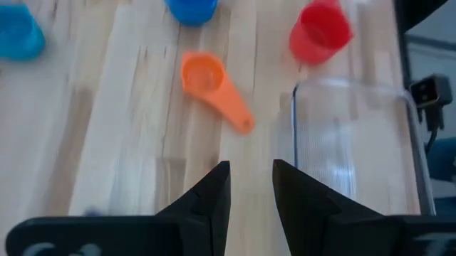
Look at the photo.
### To crop away whatever lies beyond the blue cup near [192, 11], on the side opposite the red cup near [320, 35], which edge of the image would you trim, left or right?
left

### If the orange cup near [208, 84] started tipping sideways toward the red cup near [320, 35], which side of the orange cup near [208, 84], left or right as the camera sees it, would need a brace?
right

